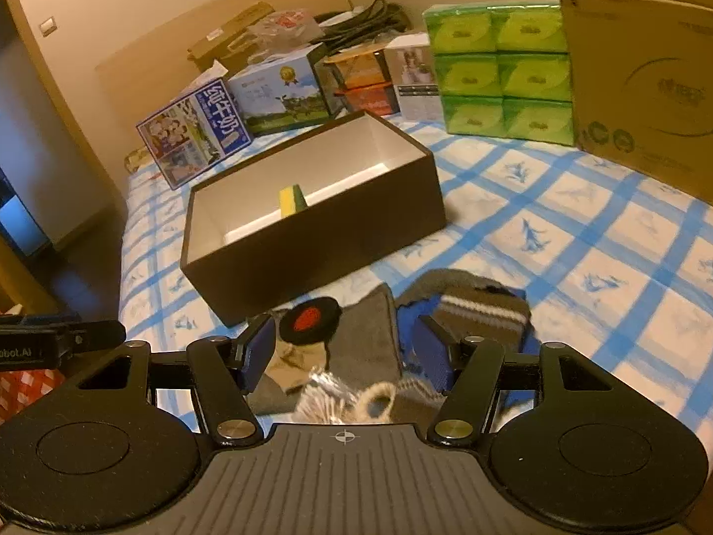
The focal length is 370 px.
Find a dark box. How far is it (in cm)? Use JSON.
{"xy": [261, 256], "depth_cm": 44.2}
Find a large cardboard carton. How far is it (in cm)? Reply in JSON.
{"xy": [638, 65], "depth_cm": 34.4}
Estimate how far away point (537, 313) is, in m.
0.350
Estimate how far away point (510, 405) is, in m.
0.266
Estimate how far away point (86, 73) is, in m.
1.336
